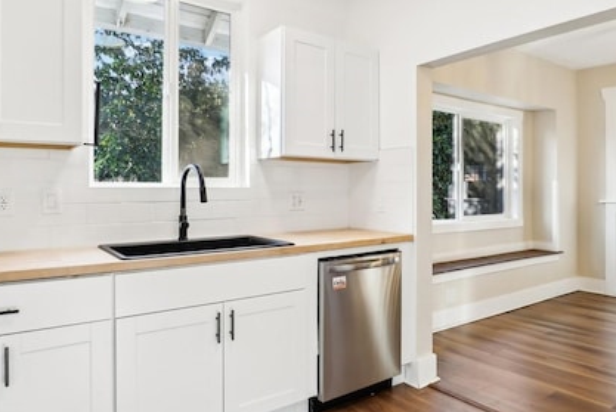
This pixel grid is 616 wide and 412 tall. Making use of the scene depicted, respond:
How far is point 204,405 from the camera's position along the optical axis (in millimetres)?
2214

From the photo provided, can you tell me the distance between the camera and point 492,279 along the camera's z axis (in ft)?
14.8

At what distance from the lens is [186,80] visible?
117 inches

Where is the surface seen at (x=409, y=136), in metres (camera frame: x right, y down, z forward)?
(0.66, -0.45, 2.99)

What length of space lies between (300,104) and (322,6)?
953 mm

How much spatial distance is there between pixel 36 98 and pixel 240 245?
1.29 meters

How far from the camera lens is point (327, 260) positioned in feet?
8.52

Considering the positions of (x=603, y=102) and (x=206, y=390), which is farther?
(x=603, y=102)

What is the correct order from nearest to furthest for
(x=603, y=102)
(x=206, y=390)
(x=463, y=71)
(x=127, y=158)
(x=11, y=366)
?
(x=11, y=366) < (x=206, y=390) < (x=127, y=158) < (x=463, y=71) < (x=603, y=102)

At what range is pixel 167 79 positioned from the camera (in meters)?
2.87

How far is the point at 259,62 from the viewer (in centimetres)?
306

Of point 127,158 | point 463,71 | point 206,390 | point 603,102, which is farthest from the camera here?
point 603,102

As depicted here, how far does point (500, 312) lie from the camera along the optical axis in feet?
15.0

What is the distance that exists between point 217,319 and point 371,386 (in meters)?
1.15

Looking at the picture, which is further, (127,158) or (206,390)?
(127,158)

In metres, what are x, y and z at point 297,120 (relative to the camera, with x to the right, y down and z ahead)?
(-0.06, -0.53, 2.90)

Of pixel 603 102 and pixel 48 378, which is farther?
pixel 603 102

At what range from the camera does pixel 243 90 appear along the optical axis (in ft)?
10.1

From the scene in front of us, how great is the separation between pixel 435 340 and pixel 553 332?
1051mm

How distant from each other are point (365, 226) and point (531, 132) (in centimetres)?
323

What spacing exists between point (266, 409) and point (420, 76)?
2.15 meters

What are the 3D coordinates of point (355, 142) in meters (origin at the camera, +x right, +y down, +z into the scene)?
(0.32, -0.43, 3.12)

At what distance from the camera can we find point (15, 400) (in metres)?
1.82
